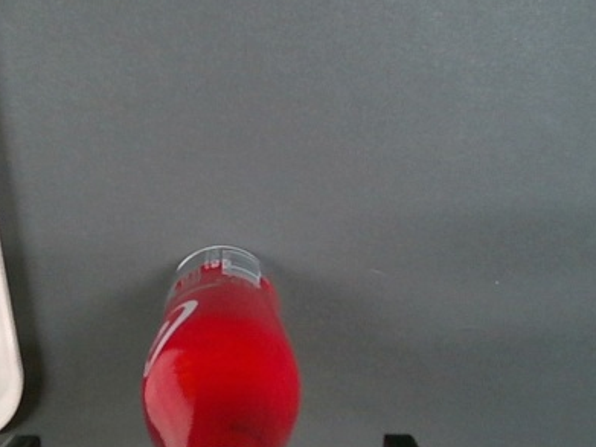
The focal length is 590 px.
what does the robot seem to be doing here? probably reaching for a drink container
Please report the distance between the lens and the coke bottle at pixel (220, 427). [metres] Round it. 0.14 m
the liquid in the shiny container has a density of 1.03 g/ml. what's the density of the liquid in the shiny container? 1.03 g/ml
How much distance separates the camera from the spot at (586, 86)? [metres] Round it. 0.30 m
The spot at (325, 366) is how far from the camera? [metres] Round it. 0.30 m
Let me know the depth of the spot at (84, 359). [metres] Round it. 0.28 m
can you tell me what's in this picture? a shiny red drink container with white lettering sits on a plain grey surface, with the edge of a white object at the left and bits of the gripper along the bottom.
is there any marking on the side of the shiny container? yes, there's some curvy white lettering on its side.
